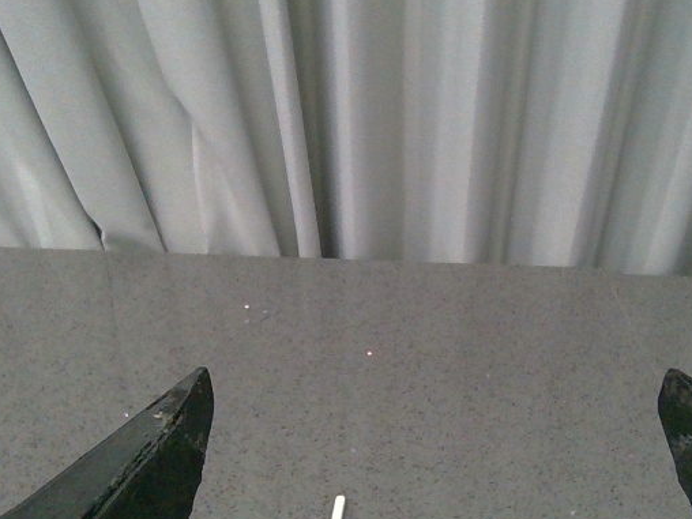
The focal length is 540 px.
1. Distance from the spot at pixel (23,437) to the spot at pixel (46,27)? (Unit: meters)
about 0.398 meters
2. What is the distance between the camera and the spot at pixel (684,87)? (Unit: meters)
about 0.553 meters
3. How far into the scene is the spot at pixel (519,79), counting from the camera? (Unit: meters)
about 0.598 meters
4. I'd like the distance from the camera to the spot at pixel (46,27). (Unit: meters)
about 0.565 meters
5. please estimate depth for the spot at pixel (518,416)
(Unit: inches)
about 18.0 inches
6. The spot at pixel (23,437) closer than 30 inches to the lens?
yes
